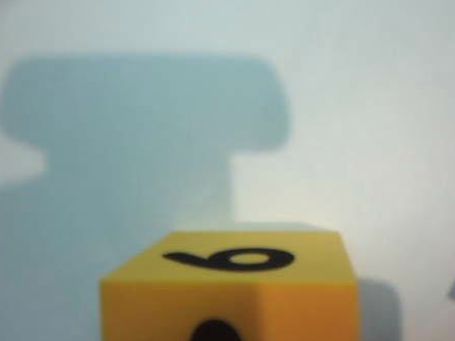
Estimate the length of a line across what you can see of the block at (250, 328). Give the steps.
Physical size ≈ 4.8 cm
Endpoints: (102, 328), (359, 328)
Size in pixels = 359 − 102 = 257 px
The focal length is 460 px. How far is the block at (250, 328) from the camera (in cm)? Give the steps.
Depth = focal length × physical size ÷ size in pixels = 460 × 4.8 ÷ 257 = 8.6 cm
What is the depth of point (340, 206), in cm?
13.7
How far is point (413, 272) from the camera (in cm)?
13.7
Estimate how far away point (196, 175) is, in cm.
13.9
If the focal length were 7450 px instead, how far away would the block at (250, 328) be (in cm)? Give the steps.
Depth = focal length × physical size ÷ size in pixels = 7450 × 4.8 ÷ 257 = 139.1 cm
